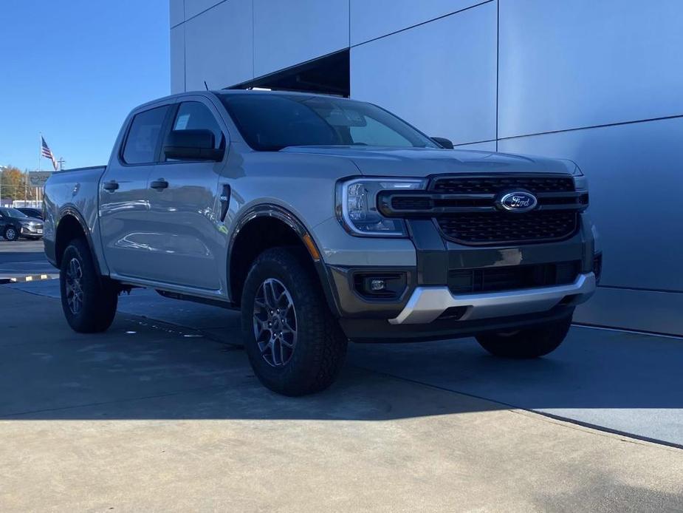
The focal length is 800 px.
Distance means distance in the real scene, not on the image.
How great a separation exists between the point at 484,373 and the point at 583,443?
152cm

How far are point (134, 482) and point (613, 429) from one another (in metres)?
2.31

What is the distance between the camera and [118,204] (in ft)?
21.0

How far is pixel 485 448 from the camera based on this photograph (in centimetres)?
372

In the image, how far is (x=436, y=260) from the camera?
4.06 m

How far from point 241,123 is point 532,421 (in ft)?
8.86

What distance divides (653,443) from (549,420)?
0.55 m

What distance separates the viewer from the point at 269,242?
5000 mm

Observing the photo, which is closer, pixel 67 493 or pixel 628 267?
pixel 67 493

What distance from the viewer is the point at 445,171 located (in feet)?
13.8

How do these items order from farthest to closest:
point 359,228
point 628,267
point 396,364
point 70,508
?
point 628,267 → point 396,364 → point 359,228 → point 70,508

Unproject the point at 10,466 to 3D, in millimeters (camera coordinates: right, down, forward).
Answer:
(-1466, 927, 3527)

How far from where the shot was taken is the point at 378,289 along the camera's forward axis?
4.07 metres

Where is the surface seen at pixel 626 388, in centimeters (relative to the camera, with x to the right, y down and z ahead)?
(173, 80, 484)

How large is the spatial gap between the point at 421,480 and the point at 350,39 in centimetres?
855

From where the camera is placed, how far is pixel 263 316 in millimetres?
4777

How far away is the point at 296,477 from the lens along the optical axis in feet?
11.0

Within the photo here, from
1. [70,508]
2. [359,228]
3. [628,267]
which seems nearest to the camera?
[70,508]

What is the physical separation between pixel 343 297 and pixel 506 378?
1560 mm

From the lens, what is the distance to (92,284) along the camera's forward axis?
6926mm

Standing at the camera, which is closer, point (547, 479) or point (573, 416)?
point (547, 479)

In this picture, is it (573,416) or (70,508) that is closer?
(70,508)

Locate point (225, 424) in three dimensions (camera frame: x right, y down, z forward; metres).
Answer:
(-0.60, 0.87, 4.14)
